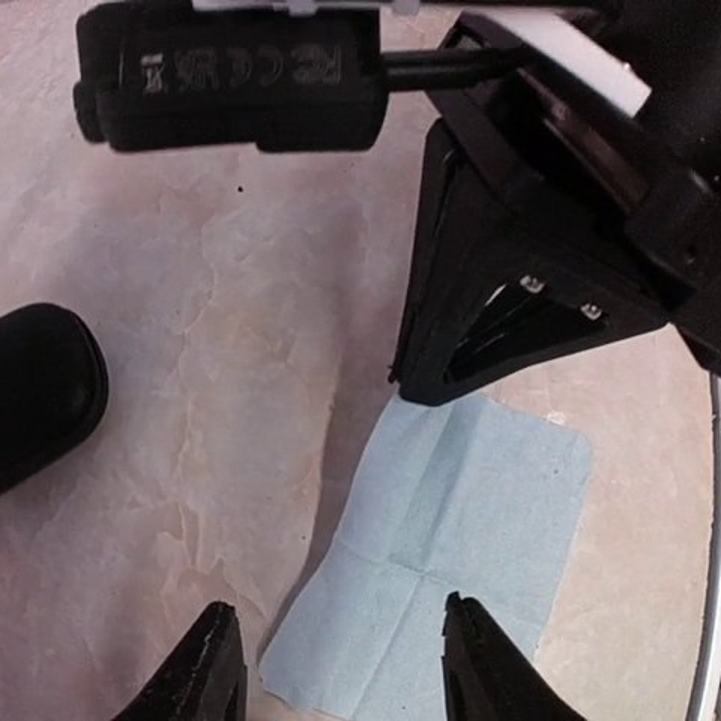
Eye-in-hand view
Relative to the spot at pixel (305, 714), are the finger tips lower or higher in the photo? higher
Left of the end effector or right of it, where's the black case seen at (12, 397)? left
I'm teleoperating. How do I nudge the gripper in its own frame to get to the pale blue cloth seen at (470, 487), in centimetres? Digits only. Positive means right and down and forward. [5, 4, 9]
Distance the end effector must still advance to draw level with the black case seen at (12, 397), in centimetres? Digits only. 9
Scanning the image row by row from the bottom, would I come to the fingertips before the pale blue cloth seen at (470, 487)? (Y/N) Y
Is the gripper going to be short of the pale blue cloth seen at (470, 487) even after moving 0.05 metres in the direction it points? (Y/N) Y
